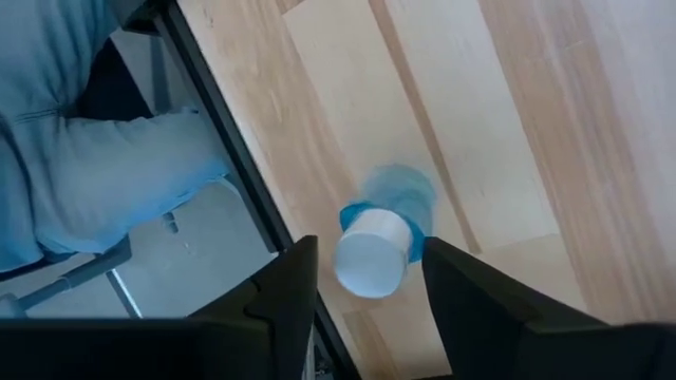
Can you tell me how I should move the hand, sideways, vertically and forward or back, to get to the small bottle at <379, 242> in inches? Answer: right by 0.1; up by 0.2; back by 0.2
